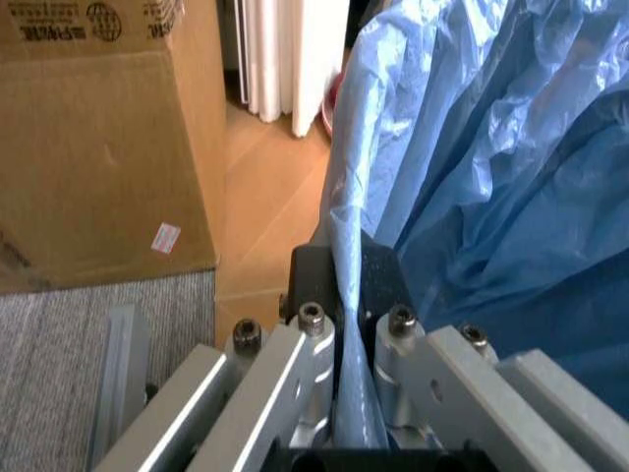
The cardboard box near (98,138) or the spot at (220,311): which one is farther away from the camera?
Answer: spot at (220,311)
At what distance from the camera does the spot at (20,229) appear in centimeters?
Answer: 39.3
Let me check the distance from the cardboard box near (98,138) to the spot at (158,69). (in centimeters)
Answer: 9.3
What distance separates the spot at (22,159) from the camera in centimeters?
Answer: 33.6
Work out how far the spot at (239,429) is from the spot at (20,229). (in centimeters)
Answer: 48.2
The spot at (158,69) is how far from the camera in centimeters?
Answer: 31.2
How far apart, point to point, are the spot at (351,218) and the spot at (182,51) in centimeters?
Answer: 31.3
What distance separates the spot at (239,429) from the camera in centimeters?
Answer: 6.2
